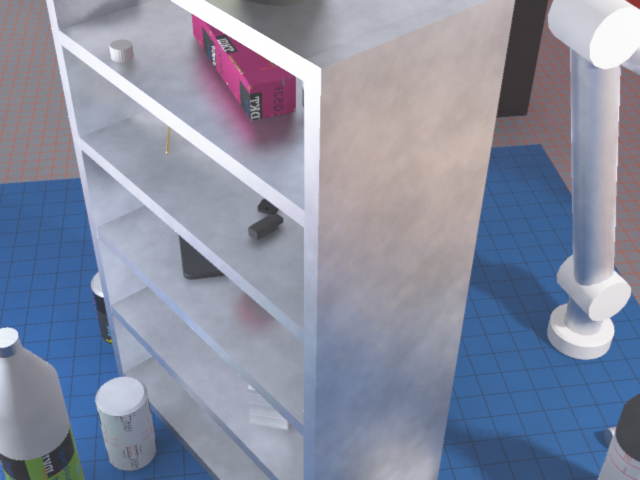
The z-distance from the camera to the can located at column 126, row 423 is 45 inches.
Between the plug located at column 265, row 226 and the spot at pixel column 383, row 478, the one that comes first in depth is the plug located at column 265, row 226.
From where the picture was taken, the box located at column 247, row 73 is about 32 inches away.
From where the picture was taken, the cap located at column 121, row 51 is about 36 inches away.
